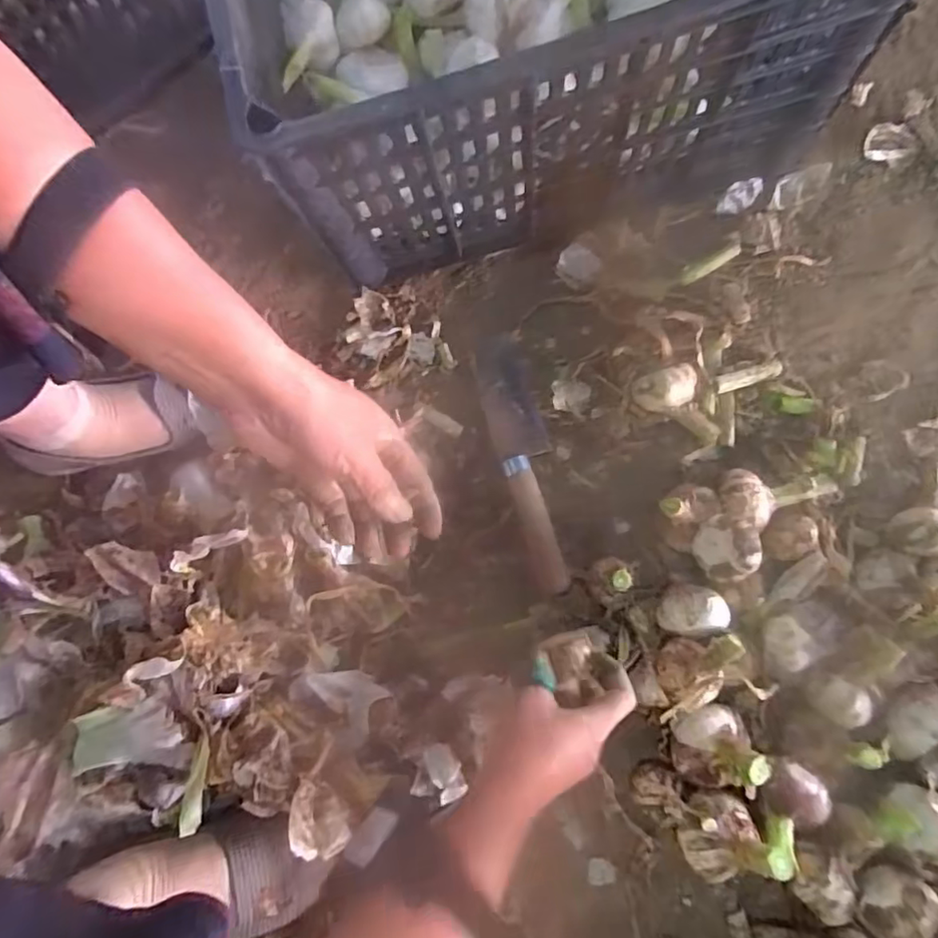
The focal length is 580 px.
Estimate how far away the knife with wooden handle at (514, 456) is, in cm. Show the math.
Edge pixels: (488, 341), (568, 590)
Real size: about 23.7 cm
Size in the image = sqrt((568 - 488)^2 + (590 - 341)^2) = 262 px
Distance = focal length * real size / size in the image = 580 * 23.7 / 262 = 52.5 cm
